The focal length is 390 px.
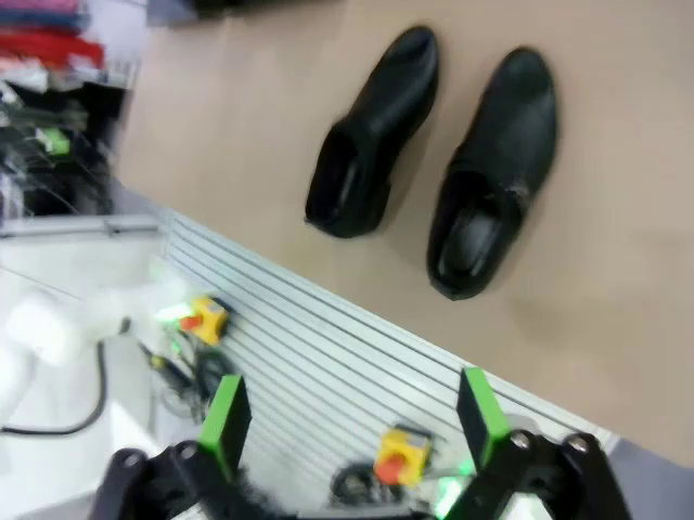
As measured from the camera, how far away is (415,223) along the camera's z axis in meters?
0.45

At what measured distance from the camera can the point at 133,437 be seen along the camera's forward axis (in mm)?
929

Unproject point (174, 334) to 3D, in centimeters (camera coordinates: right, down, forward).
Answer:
(-39.6, 15.5, 84.2)

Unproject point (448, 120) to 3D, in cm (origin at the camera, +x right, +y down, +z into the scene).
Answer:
(11.5, -16.4, 41.2)

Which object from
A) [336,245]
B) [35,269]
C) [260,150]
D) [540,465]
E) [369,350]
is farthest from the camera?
[35,269]

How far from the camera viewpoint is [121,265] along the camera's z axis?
1045mm

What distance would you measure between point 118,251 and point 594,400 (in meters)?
1.18

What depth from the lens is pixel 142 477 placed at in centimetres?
8.2

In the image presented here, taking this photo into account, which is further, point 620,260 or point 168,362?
point 168,362

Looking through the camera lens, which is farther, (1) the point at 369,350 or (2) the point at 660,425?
(1) the point at 369,350

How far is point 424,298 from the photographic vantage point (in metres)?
0.45

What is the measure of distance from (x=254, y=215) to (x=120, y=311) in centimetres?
41.1

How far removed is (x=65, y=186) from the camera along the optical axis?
2893 millimetres

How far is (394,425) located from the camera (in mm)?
642

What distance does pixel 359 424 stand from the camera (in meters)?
0.68

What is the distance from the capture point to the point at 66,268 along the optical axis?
89.3cm

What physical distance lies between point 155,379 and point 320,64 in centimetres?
94.0

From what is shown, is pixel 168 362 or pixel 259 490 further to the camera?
pixel 168 362

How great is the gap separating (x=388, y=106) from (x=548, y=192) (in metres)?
0.19

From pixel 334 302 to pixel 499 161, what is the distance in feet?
1.39

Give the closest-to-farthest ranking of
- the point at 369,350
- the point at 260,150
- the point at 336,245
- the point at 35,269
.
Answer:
1. the point at 336,245
2. the point at 260,150
3. the point at 369,350
4. the point at 35,269

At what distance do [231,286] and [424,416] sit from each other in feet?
1.55

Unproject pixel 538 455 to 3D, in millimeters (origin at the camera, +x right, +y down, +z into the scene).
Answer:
(52, 51, 88)
